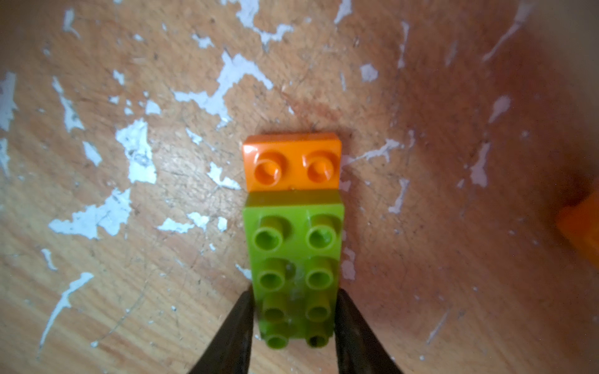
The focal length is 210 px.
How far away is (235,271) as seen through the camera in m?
0.10

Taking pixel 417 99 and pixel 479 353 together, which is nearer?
pixel 417 99

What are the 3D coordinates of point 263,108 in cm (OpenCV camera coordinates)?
(-1.1, -2.6, 7.9)

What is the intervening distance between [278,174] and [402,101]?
53 millimetres

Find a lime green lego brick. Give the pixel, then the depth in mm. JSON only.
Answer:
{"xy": [295, 269], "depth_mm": 78}

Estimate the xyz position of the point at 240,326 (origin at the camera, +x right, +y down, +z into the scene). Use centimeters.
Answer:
(-1.9, 4.7, 7.4)

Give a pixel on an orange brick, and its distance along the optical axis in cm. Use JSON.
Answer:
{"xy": [292, 161], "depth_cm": 7.2}

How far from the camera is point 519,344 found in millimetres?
106

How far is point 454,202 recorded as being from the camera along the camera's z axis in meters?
0.09

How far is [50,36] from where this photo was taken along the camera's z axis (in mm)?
72

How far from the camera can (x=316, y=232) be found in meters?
0.07

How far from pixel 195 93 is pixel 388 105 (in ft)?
0.24

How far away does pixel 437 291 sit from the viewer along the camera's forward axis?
3.87 inches

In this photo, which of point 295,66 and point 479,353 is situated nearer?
point 295,66

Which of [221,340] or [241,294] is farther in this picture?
[241,294]

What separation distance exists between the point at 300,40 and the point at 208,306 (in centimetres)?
11.3

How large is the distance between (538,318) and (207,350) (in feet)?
0.50

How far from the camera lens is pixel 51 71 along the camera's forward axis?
75 mm

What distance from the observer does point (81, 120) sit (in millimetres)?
79
